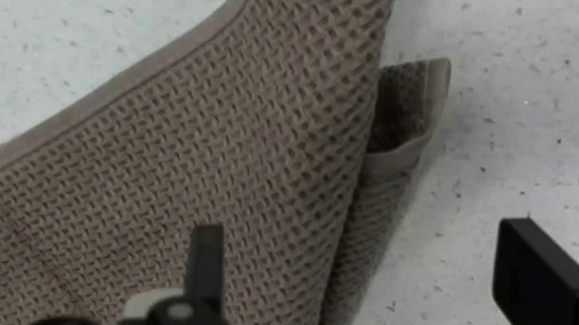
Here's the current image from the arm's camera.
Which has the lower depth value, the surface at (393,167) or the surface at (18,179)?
surface at (393,167)
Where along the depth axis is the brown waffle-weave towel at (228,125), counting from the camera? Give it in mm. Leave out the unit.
223
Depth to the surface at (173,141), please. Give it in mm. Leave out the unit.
235
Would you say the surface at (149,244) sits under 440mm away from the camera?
yes
